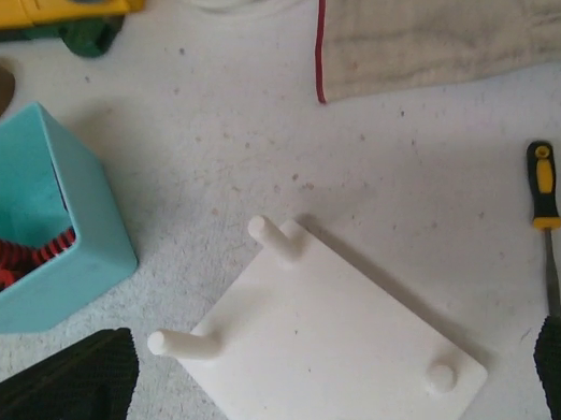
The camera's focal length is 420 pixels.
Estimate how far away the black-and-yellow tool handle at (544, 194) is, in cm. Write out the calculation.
True span ≈ 6.0 cm
Edges: (538, 140), (548, 228)
Span in pixels = √((548 - 538)² + (228 - 140)²) = 89 px
Distance = focal length × true span / span in pixels = 420 × 6.0 / 89 = 28.3 cm
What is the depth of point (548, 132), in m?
0.290
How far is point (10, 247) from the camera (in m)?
0.300
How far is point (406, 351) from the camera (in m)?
0.252
